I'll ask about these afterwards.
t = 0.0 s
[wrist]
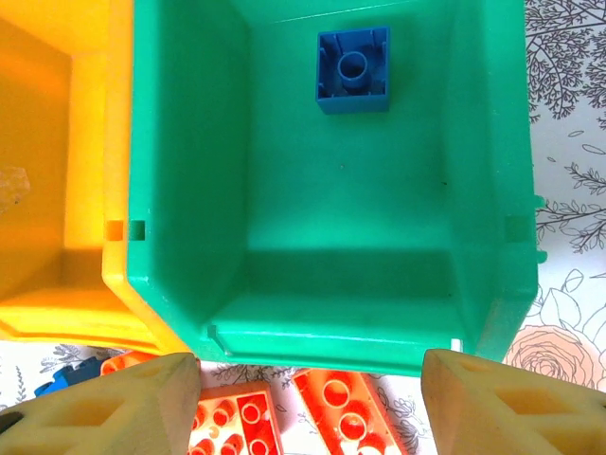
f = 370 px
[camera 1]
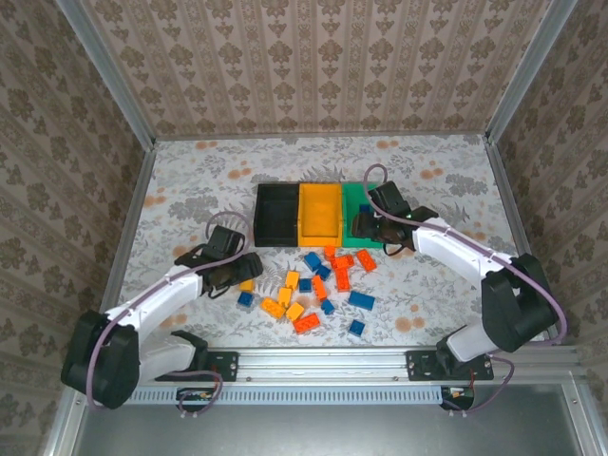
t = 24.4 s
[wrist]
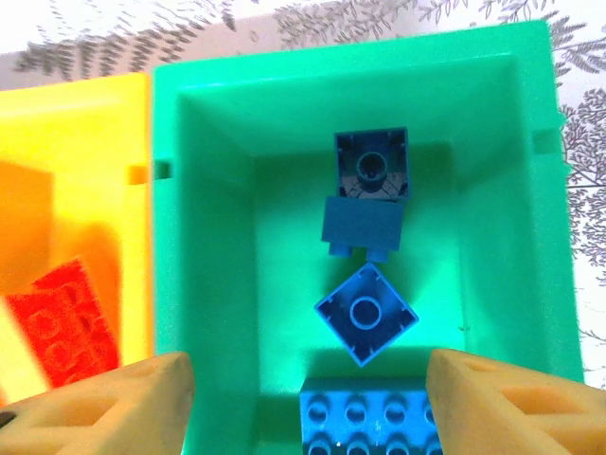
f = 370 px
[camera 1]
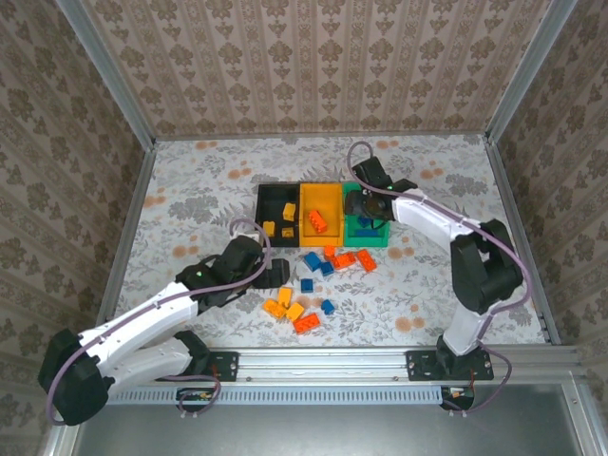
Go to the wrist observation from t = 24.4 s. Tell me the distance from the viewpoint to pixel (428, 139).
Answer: 6.7 inches.
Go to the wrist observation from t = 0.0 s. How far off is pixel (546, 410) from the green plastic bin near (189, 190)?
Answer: 4.8 inches.
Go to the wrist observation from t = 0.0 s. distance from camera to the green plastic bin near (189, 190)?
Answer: 5.5 inches.
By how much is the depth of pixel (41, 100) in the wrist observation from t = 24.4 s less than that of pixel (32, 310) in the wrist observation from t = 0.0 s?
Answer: 1.8 inches.
